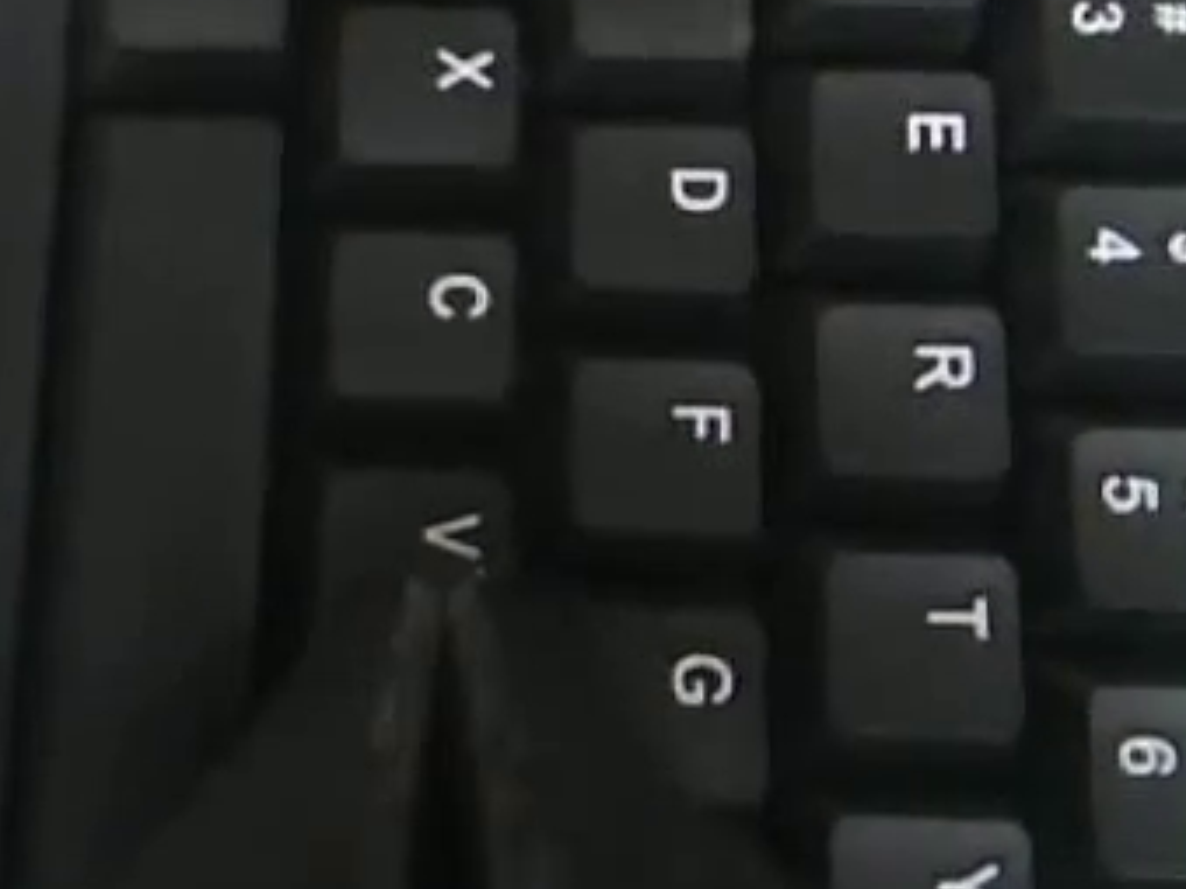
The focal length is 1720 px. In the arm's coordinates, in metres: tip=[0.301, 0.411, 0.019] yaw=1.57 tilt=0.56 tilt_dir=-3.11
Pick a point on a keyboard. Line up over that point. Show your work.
Keyboard: at (781, 96)
Spot straight below the gripper: (436, 783)
Error right in the picture ≈ 0.028 m
Error up in the picture ≈ 0.055 m
Picture right, in the arm's axes = (cos(yaw), sin(yaw)) = (cos(1.57), sin(1.57)) = (0.001, 1.000)
Picture up, in the arm's axes = (-sin(yaw), cos(yaw)) = (-1.000, 0.001)
Move = error right * picture right + error up * picture up = 0.028 * (0.001, 1.000) + 0.055 * (-1.000, 0.001) = (-0.055, 0.028) m
Goal = tip + move = (0.301, 0.411) + (-0.055, 0.028) = (0.246, 0.439) m
Length of the move = sqrt((-0.055)^2 + 0.028^2) = 0.062 m
Lined up to begin with (within 0.02 m)? 0.062 >= 0.02, so no
